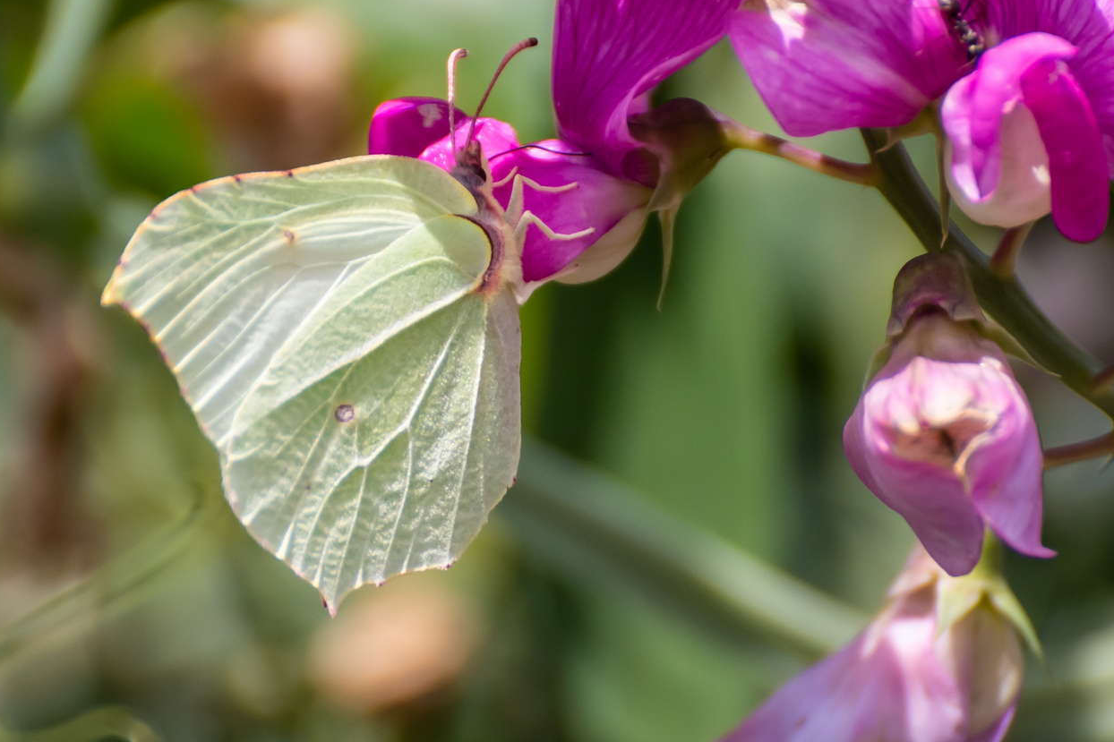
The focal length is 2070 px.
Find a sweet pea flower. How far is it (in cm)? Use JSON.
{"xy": [1004, 51], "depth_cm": 12.6}
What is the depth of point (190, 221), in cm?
15.0
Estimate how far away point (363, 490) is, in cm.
15.3
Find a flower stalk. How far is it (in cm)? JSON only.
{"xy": [1038, 328], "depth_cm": 13.8}
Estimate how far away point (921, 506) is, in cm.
12.5
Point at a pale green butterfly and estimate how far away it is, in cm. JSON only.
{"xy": [347, 353], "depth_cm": 15.4}
